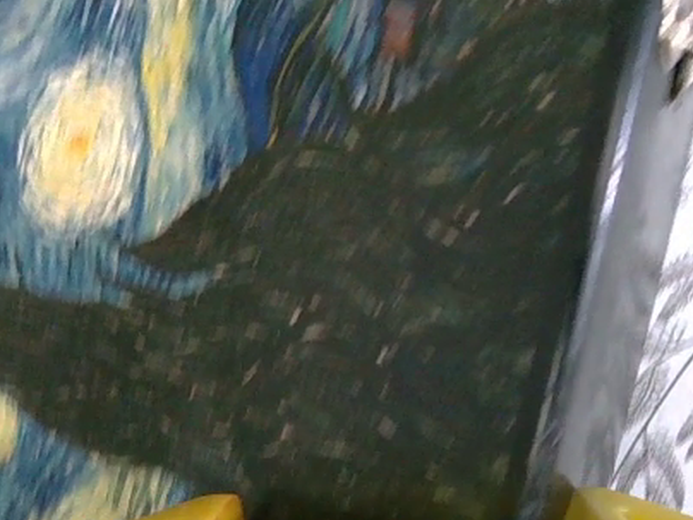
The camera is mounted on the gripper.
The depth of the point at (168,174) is 11 centimeters.
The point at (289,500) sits 9 centimeters from the camera.
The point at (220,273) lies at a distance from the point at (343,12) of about 4 centimeters.
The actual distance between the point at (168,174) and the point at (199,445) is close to 4 centimeters.
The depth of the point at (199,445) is 10 centimeters.
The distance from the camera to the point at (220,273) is 10 centimeters.
